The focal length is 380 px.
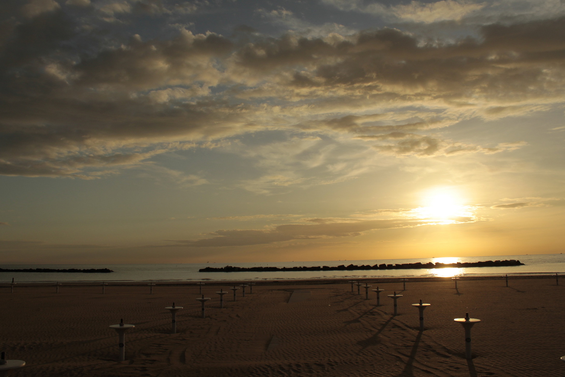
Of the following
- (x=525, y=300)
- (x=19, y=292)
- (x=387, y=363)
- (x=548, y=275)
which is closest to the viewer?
(x=387, y=363)

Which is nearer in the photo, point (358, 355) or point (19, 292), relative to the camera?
point (358, 355)

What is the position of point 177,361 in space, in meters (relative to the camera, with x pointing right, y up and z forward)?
(-2.60, -4.29, 9.43)

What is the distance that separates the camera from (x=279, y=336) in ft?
40.9

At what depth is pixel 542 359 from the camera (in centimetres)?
907

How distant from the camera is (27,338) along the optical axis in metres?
12.4

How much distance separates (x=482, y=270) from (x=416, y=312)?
6573 cm

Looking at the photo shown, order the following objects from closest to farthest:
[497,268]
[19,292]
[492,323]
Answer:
[492,323]
[19,292]
[497,268]

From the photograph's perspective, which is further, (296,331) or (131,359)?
(296,331)

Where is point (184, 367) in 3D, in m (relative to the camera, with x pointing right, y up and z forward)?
(-2.28, -4.17, 8.87)

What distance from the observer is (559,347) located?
1013cm

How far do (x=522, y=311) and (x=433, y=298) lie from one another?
23.7 ft

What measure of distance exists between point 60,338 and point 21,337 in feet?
4.39

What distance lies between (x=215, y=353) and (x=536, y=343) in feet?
29.3

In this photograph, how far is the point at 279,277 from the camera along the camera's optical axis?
62130mm

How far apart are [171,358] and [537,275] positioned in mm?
48296

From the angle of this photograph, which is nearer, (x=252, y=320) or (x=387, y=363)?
(x=387, y=363)

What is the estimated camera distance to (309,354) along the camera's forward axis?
994 centimetres

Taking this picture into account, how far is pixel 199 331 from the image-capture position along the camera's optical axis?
13353 mm

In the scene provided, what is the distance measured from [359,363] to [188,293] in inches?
922

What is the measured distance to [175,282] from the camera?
4541 centimetres

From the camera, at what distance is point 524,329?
12.6 m

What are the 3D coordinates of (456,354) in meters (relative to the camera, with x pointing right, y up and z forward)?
(4.37, -4.19, 9.63)
